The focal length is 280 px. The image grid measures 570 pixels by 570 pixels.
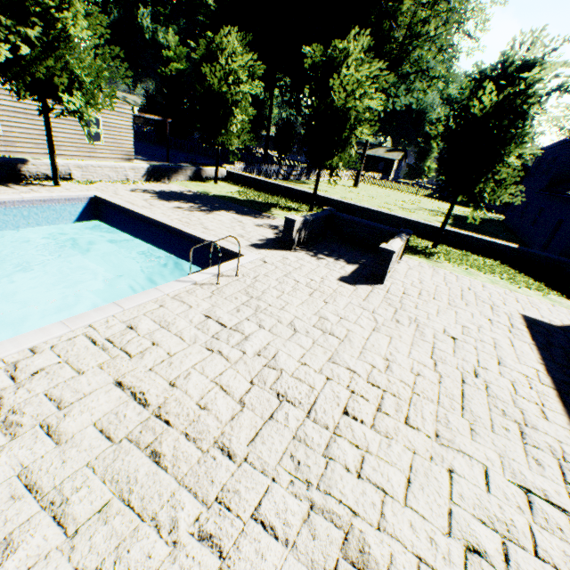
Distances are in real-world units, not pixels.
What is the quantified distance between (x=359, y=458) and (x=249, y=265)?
5.41 meters

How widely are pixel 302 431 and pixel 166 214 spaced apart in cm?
957

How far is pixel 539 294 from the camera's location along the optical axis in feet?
33.2

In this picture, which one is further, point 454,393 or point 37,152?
point 37,152

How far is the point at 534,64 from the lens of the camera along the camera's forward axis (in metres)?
10.2

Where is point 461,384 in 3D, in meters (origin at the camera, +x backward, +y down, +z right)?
(-4.88, 1.70, 3.02)

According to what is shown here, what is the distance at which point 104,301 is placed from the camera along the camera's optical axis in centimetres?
923

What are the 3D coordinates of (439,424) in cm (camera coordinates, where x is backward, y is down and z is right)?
(-400, 196, 217)

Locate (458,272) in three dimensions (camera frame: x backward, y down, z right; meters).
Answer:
(-10.76, -0.49, 6.54)

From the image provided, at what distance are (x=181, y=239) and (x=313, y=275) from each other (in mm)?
4679

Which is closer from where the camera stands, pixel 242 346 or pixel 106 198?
pixel 242 346

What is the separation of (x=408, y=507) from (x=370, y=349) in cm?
262

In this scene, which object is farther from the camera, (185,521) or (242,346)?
(242,346)

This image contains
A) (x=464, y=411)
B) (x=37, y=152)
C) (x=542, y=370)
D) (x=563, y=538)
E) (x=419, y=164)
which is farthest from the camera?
(x=419, y=164)

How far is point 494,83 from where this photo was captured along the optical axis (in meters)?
10.5

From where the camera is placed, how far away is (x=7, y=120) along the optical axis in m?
14.3

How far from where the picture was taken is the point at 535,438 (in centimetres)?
409

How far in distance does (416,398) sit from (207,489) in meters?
3.21

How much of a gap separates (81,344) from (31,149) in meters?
17.7

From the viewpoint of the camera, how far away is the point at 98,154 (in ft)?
60.2

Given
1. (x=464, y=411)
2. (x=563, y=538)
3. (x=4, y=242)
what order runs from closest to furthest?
1. (x=563, y=538)
2. (x=464, y=411)
3. (x=4, y=242)

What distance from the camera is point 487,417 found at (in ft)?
14.1

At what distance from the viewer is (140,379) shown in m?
3.75
